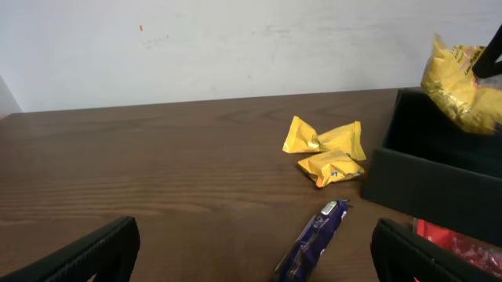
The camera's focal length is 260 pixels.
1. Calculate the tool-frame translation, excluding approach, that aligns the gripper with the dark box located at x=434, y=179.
Right: 17.7 centimeters, down: 6.8 centimeters.
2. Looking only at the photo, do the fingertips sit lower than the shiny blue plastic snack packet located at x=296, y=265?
No.
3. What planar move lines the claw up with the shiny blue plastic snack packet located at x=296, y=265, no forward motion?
Right: 3.8 centimeters, down: 11.7 centimeters.
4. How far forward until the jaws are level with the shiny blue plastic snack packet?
About 7.6 centimeters.
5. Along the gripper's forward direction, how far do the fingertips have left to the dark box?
About 13.3 centimeters.
